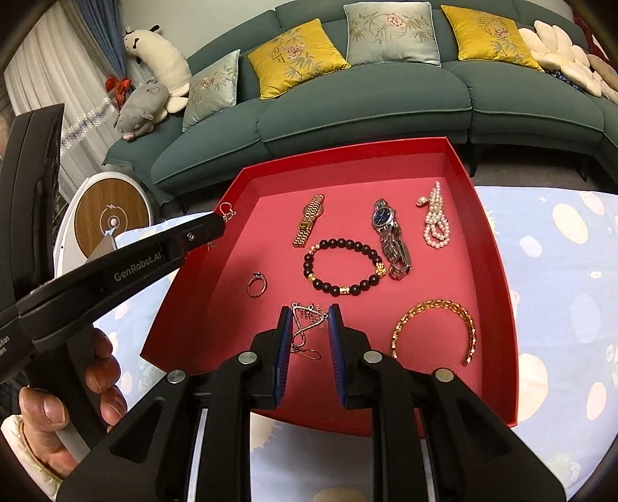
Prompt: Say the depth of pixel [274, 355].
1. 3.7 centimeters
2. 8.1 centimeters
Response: 2

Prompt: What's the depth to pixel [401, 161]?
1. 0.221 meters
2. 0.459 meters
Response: 1

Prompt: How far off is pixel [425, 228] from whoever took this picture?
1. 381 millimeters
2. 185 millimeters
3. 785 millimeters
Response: 2

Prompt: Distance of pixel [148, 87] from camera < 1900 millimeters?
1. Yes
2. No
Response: 1

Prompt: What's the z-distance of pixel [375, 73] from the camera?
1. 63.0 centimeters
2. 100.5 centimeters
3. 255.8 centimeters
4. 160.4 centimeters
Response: 1

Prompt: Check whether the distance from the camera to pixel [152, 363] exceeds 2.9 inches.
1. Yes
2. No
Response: 1

